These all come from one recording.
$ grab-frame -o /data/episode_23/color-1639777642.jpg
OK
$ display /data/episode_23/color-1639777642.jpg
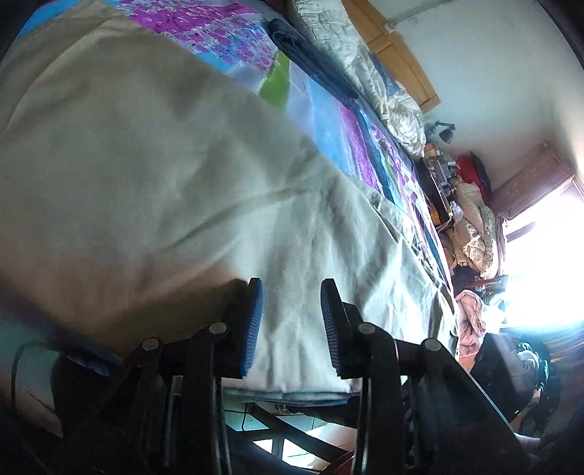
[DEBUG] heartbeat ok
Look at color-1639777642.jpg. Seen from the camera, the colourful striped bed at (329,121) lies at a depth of thirty-seven centimetres.
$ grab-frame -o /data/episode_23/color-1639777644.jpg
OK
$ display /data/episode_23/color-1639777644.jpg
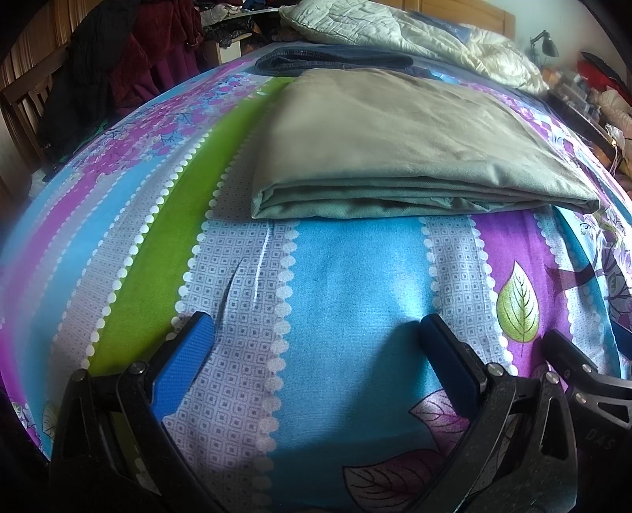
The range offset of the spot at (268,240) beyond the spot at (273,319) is three centimetres.
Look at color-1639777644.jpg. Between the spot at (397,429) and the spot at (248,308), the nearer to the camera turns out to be the spot at (397,429).
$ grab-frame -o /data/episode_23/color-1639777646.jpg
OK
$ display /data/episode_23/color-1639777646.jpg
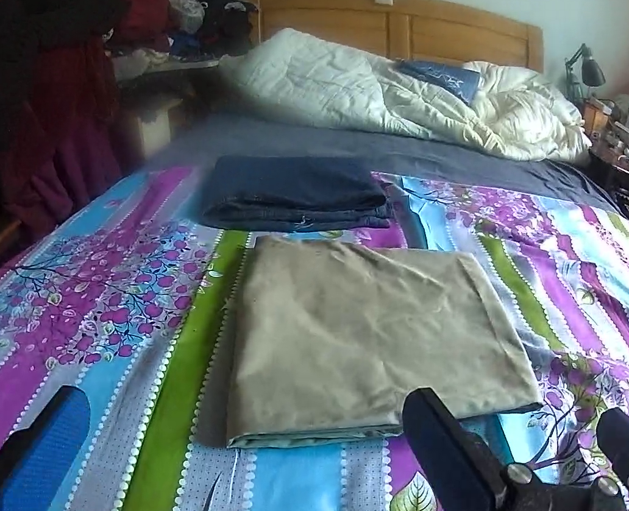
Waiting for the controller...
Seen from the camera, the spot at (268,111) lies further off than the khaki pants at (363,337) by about eighty-four centimetres.
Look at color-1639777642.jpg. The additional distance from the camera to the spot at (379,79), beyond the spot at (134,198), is ninety-three centimetres.
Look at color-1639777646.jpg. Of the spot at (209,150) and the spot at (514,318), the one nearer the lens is the spot at (514,318).
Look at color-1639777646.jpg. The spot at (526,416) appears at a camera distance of thirty-one centimetres.
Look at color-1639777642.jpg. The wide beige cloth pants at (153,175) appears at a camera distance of ten centimetres.
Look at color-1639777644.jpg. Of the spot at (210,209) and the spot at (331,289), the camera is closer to the spot at (331,289).
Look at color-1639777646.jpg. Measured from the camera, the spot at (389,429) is thirty centimetres away.
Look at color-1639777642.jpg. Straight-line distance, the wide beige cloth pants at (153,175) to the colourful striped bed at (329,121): thirty-five centimetres.
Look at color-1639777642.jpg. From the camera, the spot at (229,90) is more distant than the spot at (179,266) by six centimetres.
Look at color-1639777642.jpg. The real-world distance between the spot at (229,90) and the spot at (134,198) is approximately twelve centimetres.
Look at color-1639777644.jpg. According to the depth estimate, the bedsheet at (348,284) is twelve centimetres from the camera.
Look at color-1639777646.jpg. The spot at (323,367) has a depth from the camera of thirty-four centimetres.
